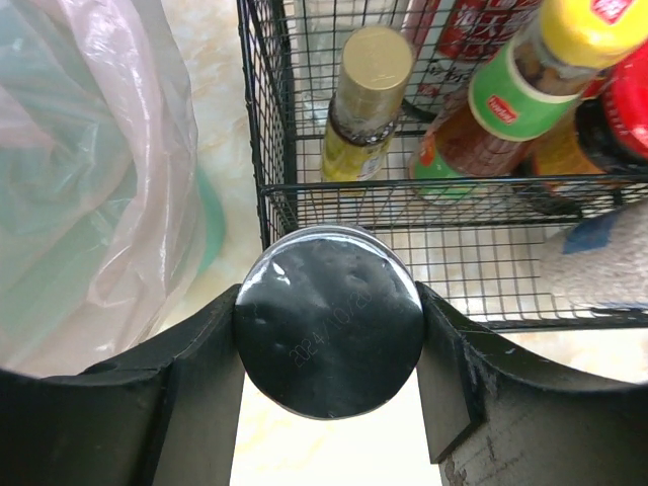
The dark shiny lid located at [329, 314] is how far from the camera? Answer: 4.4 inches
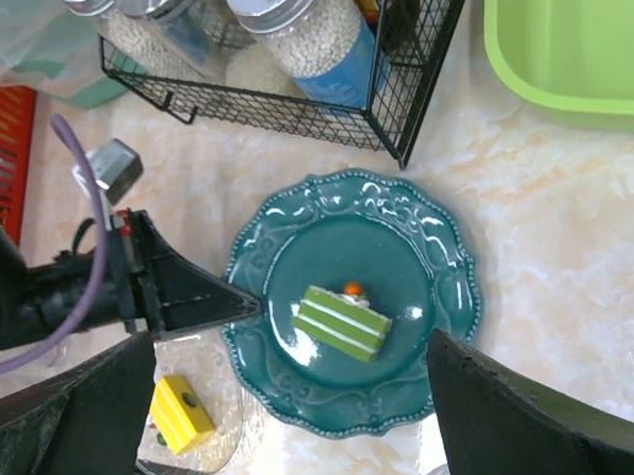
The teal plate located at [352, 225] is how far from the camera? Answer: 15.5 inches
